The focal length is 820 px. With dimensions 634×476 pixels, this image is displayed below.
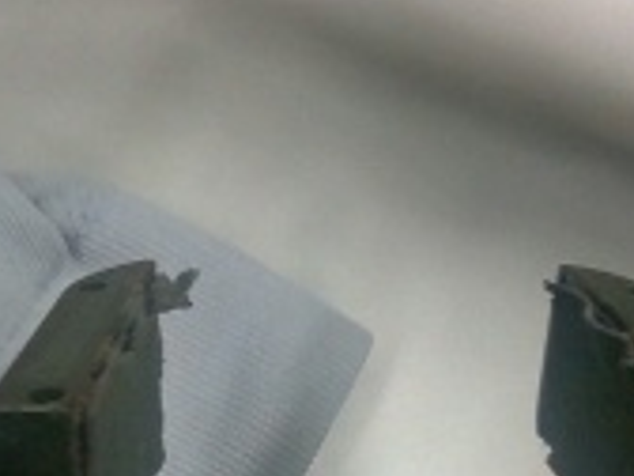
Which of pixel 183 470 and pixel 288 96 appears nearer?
pixel 183 470

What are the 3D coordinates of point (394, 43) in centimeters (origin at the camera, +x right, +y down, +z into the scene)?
(2.2, -5.4, 23.8)

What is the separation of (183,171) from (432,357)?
7.2cm

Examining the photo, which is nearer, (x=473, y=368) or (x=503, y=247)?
(x=473, y=368)

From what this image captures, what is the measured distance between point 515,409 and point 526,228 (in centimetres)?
5.1

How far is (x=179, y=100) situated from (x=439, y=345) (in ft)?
0.288

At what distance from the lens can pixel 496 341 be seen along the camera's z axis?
190 millimetres

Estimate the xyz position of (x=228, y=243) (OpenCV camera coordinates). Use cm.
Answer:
(-2.0, 0.2, 18.3)

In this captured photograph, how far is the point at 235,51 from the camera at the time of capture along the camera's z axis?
0.723ft

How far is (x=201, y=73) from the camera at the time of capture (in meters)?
0.213

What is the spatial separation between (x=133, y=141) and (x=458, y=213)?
8.2 cm

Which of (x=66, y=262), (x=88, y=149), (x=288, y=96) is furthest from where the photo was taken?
(x=288, y=96)

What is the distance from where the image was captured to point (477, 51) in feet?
0.803

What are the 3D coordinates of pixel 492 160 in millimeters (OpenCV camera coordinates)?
(46, -20, 222)

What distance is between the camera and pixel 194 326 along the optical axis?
0.536 ft

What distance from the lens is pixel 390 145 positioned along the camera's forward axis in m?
0.216

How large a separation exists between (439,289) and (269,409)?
0.181 feet

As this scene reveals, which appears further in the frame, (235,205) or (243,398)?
(235,205)

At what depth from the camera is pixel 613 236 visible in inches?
8.60

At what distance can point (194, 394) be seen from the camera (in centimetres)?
15.5

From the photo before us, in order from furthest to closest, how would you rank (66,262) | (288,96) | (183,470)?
1. (288,96)
2. (66,262)
3. (183,470)

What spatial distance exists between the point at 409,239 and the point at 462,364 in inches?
1.32

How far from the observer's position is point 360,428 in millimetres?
169
